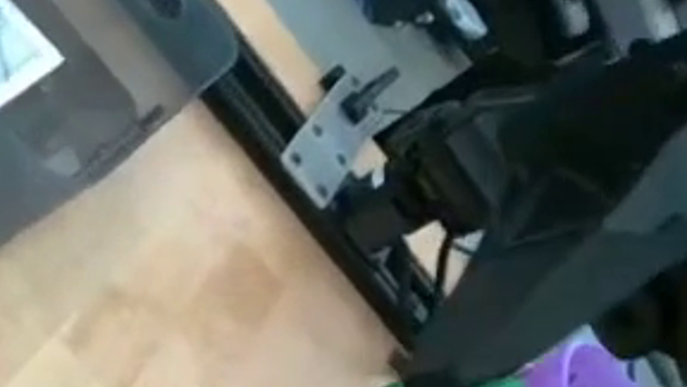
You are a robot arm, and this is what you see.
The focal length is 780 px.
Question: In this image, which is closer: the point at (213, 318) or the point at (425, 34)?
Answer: The point at (213, 318)

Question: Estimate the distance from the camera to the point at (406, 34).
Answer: About 333 cm

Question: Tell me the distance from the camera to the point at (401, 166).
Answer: About 57 cm

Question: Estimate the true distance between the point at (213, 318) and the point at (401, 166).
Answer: About 19 cm

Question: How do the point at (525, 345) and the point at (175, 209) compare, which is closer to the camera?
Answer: The point at (525, 345)

